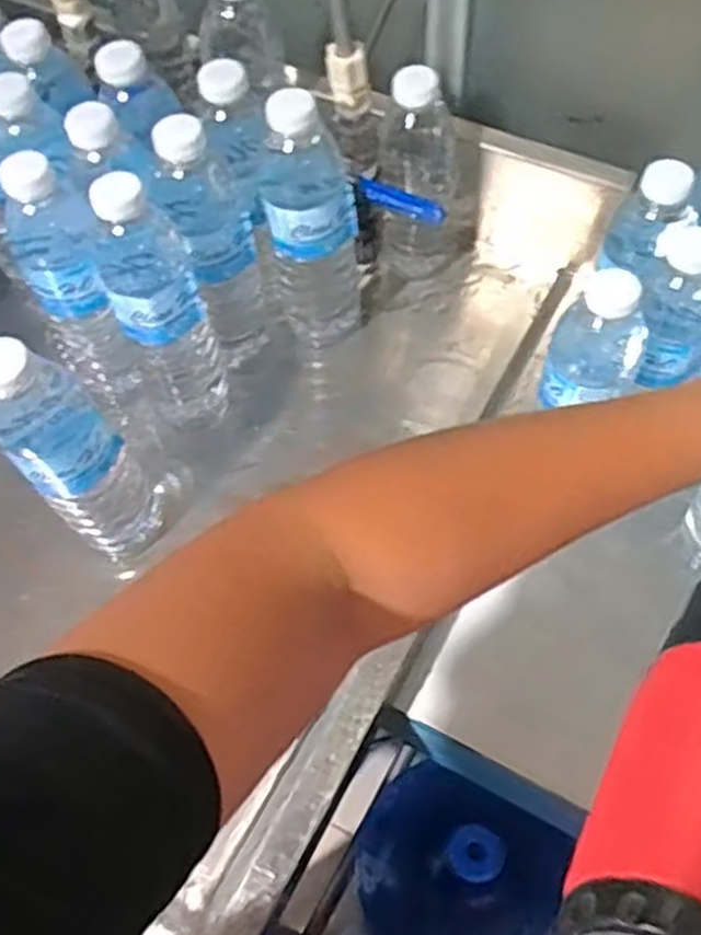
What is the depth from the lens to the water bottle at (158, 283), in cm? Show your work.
Opposite edges: (113, 171), (200, 425)
True size parallel to the image plane ≈ 18.7 cm
Apparent size = √((200 − 113)² + (425 − 171)²) = 268 px
Focal length ≈ 860 px
Depth = focal length × true size / apparent size = 860 × 18.7 / 268 = 60.0 cm
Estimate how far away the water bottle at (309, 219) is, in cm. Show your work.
Opposite edges: (282, 89), (337, 343)
True size parallel to the image plane ≈ 18.9 cm
Apparent size = √((337 − 282)² + (343 − 89)²) = 260 px
Depth = focal length × true size / apparent size = 860 × 18.9 / 260 = 62.5 cm
